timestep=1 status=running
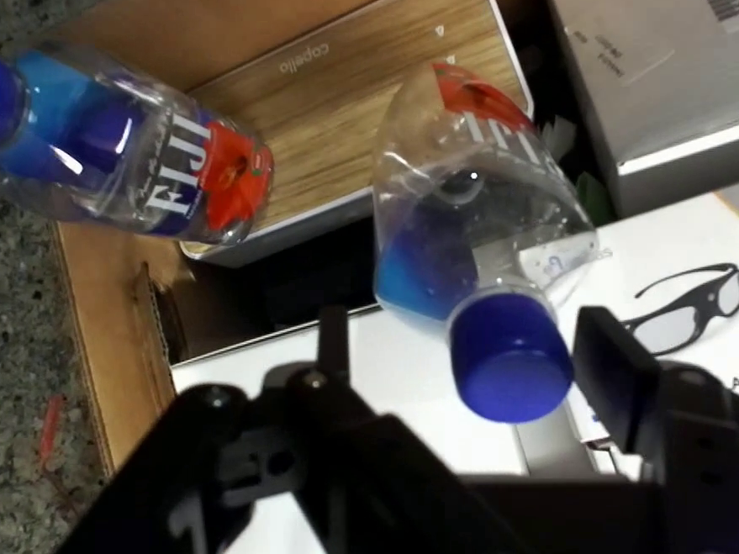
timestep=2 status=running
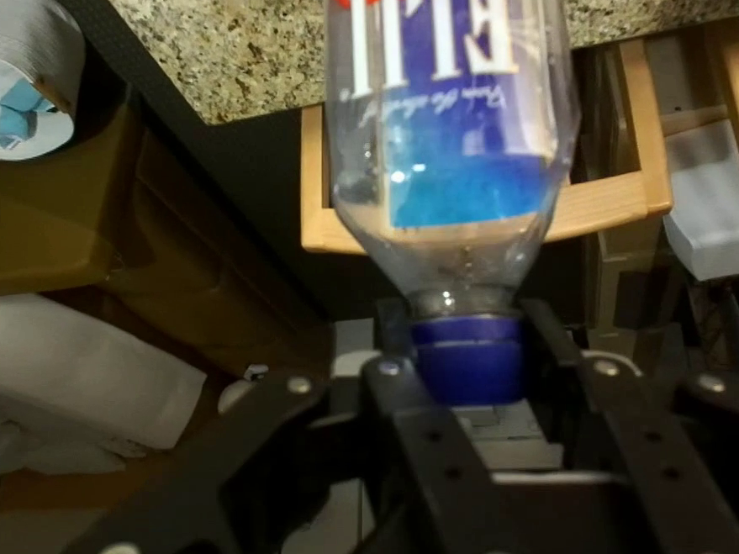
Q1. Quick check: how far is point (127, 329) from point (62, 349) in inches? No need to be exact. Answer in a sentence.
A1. The Euclidean distance from point (127, 329) to point (62, 349) measures 14 inches.

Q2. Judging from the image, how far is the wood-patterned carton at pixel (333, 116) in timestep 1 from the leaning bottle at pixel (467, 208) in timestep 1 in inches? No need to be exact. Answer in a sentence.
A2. The distance from the wood-patterned carton at pixel (333, 116) in timestep 1 to the leaning bottle at pixel (467, 208) in timestep 1 is 6 inches.

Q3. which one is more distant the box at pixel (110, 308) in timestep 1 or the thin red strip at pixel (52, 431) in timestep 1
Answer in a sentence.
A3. Given the box at pixel (110, 308) in timestep 1 and the thin red strip at pixel (52, 431) in timestep 1, the farther one from the lens is the thin red strip.

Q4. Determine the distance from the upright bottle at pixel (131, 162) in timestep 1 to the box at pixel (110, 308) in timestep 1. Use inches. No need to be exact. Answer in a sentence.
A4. Taking depth into account, the upright bottle at pixel (131, 162) in timestep 1 and the box at pixel (110, 308) in timestep 1 are 3 inches apart.

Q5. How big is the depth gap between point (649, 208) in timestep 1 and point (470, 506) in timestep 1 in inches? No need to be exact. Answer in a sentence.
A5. The range offset of point (649, 208) in timestep 1 beyond point (470, 506) in timestep 1 is 8 inches.

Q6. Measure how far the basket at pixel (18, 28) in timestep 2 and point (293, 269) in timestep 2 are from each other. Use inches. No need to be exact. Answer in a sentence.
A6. As the crow flies, the basket at pixel (18, 28) in timestep 2 to point (293, 269) in timestep 2 is 56 inches.

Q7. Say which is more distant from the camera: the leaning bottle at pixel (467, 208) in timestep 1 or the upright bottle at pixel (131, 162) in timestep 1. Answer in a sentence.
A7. In terms of distance to the camera, between the leaning bottle at pixel (467, 208) in timestep 1 and the upright bottle at pixel (131, 162) in timestep 1 the larger belongs to the upright bottle.

